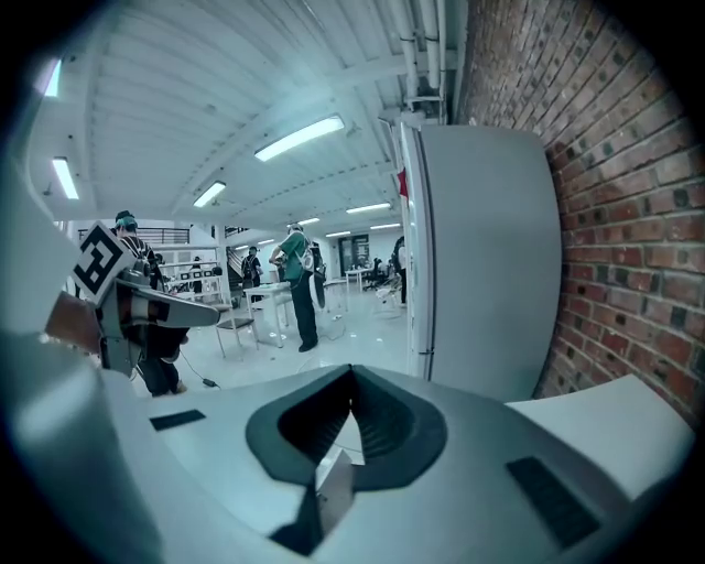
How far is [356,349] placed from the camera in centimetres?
192.0

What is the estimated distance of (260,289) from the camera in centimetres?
200.7

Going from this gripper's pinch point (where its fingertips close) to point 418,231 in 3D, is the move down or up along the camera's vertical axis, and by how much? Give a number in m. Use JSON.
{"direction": "up", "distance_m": 0.216}

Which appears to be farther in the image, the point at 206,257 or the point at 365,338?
the point at 206,257

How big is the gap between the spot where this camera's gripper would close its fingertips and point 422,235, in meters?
0.493

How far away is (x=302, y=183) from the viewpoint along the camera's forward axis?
327.9 centimetres

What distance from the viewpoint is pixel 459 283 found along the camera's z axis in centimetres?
48.0

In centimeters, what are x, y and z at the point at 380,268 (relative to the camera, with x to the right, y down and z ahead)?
(67.5, -39.6, 451.6)

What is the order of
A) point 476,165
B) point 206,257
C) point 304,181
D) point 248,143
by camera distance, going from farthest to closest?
point 206,257 > point 304,181 > point 248,143 > point 476,165

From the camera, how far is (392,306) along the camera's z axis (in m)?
3.647

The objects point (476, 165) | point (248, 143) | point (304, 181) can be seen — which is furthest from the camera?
point (304, 181)

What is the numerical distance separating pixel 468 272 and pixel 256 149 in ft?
10.148

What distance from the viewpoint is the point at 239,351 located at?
1847mm

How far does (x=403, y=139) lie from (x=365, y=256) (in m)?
3.954

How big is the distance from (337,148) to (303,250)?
73.97 inches

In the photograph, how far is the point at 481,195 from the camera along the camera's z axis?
0.419 metres

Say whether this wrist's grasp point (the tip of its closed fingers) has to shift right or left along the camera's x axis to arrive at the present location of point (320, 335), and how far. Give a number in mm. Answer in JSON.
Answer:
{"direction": "left", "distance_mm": 534}

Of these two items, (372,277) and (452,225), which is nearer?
(452,225)

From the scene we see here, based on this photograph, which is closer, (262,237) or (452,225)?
(452,225)

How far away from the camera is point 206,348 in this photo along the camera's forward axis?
1875 mm

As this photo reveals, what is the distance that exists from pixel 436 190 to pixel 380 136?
2.524 meters

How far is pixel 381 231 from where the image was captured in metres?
4.390

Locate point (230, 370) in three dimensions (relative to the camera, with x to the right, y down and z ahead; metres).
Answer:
(-1.379, 0.971, 1.445)

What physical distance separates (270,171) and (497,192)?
3488mm

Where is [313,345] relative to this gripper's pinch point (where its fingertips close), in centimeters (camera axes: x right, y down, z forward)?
(-53.2, 74.1, 188.3)

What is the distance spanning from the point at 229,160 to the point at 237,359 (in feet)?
9.808

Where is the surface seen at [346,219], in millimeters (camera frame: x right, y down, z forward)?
(-266, -1737, 4407)
